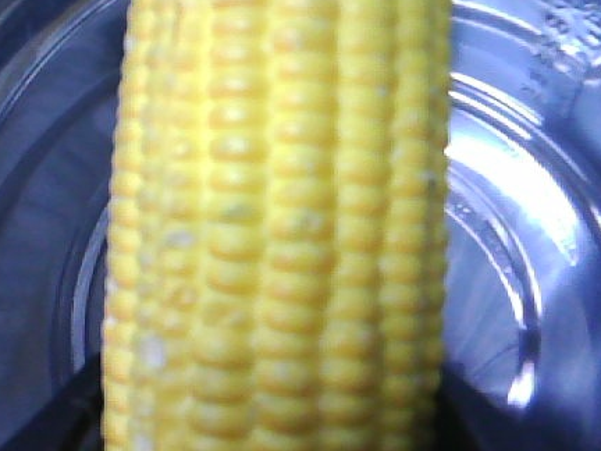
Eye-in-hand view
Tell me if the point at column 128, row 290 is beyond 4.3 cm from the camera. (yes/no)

Yes

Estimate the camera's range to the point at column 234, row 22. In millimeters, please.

82 mm

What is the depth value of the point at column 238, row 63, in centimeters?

8.2 cm

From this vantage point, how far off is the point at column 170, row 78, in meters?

0.084 m

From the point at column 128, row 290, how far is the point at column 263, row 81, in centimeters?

3.2 cm

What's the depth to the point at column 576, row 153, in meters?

0.220 m

